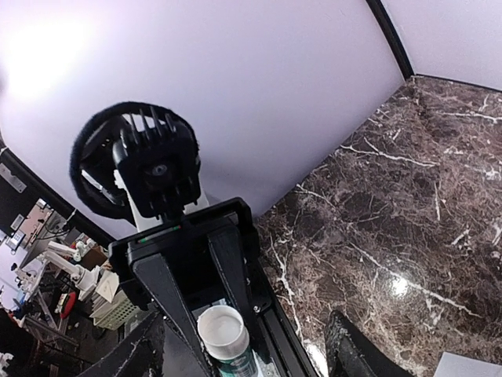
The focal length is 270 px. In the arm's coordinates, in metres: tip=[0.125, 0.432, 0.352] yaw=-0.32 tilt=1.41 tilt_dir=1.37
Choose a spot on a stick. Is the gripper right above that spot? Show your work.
Stick: at (221, 332)
Going straight down, the gripper lands: below the picture
Gap right in the picture: about -0.019 m
Gap up in the picture: about 0.004 m
Picture right, in the arm's axes = (cos(yaw), sin(yaw)) = (cos(-0.32), sin(-0.32)) = (0.949, -0.315)
Picture up, in the arm's axes = (-sin(yaw), cos(yaw)) = (0.315, 0.949)
Move = gap right * picture right + gap up * picture up = -0.019 * (0.949, -0.315) + 0.004 * (0.315, 0.949) = (-0.017, 0.010) m
New position = tip + move = (0.125, 0.432) + (-0.017, 0.010) = (0.108, 0.442) m
Distance to move = sqrt((-0.017)^2 + 0.010^2) = 0.01972 m
Lined up (within 0.02 m)? 0.01972 < 0.02, so yes
